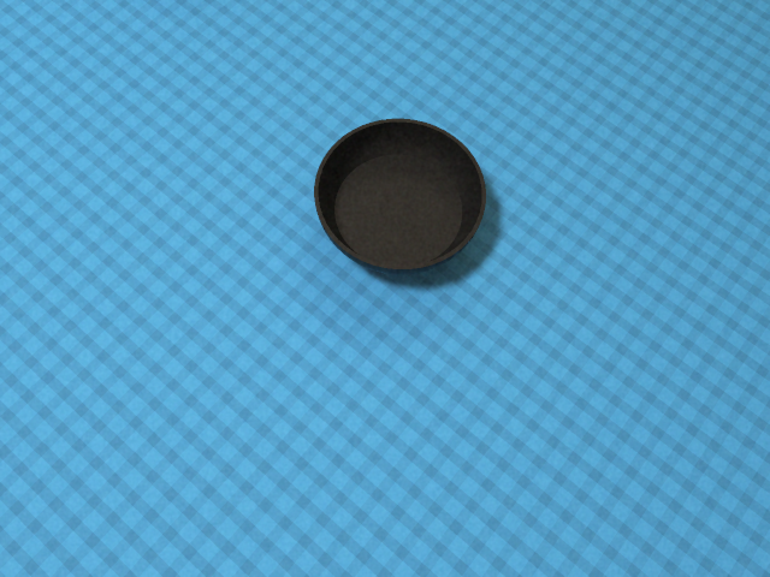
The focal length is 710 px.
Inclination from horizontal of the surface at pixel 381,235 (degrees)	0°
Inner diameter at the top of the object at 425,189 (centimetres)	7.9 centimeters
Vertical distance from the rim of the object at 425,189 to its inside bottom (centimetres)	1.9 centimeters
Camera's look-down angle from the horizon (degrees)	68°
